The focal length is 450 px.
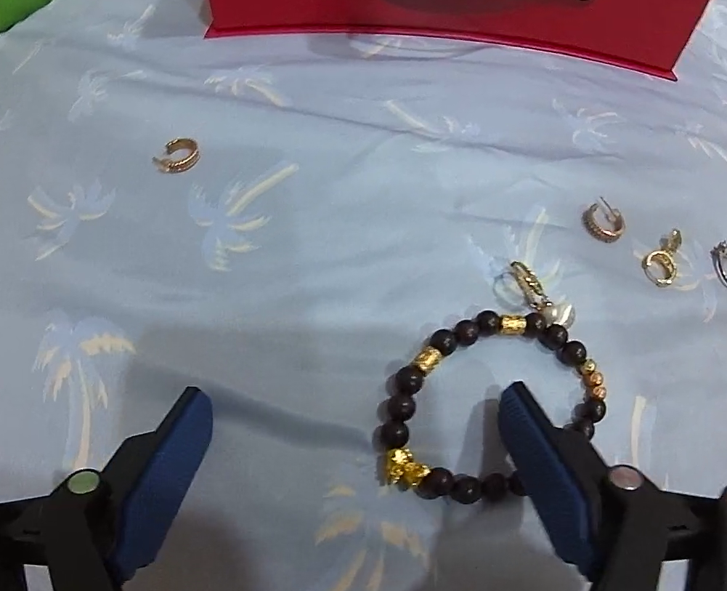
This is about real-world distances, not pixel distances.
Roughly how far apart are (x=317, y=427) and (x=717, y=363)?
14.9 centimetres

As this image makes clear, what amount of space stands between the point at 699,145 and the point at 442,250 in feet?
0.63

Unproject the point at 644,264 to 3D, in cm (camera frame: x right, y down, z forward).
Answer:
(11.1, -1.1, 15.2)

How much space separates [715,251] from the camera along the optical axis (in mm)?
157

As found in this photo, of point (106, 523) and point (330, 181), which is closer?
point (106, 523)

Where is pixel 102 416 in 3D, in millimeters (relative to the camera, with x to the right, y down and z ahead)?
(-79, 38, 117)

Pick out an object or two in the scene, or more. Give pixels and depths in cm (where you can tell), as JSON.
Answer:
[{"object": "bead bracelet", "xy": [487, 400]}, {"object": "hoop earring", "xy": [600, 222]}, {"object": "gold drop earring", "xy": [661, 262], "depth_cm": 15.3}, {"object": "pale blue palm-print sheet", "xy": [280, 247], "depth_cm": 15.0}]

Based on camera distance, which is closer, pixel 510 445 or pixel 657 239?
pixel 510 445

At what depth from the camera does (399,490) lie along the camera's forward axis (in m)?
0.11

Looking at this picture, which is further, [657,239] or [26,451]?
[657,239]

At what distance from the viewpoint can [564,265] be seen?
15.0 centimetres

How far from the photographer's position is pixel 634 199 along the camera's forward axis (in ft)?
0.56

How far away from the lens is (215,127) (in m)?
0.18

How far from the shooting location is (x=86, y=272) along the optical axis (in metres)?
0.14

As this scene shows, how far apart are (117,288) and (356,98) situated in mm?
136

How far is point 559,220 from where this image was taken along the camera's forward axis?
16.1 cm

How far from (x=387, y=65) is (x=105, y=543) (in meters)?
0.23

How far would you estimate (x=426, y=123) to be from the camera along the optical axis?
188 mm
